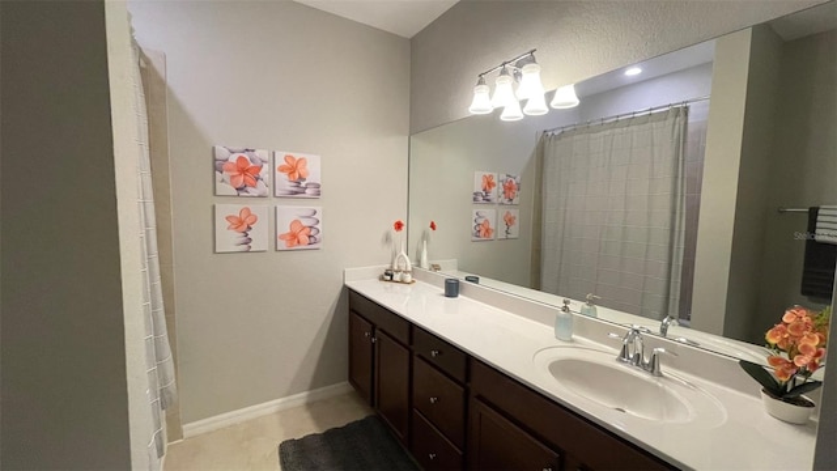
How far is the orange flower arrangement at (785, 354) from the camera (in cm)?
92.0
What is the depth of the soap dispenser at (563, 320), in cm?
150.0
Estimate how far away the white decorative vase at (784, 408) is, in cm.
92.1
